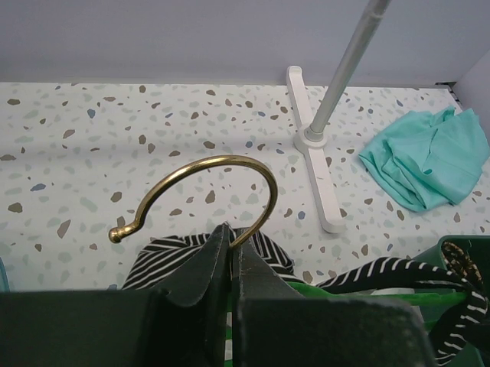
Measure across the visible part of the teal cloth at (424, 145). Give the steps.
True size ≈ 20.2 cm
Edge pixels: (402, 116), (464, 198)
Size in the image = √((464 - 402)² + (198 - 116)²) = 103 px
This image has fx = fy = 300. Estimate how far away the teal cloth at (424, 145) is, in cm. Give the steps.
Distance from the camera = focal length · true size / size in the image = 300 · 20.2 / 103 = 58.8 cm
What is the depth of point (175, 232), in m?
0.434
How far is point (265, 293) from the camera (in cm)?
7.3
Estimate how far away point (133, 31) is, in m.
0.512
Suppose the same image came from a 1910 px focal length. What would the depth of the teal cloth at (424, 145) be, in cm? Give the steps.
Distance from the camera = focal length · true size / size in the image = 1910 · 20.2 / 103 = 374.6 cm
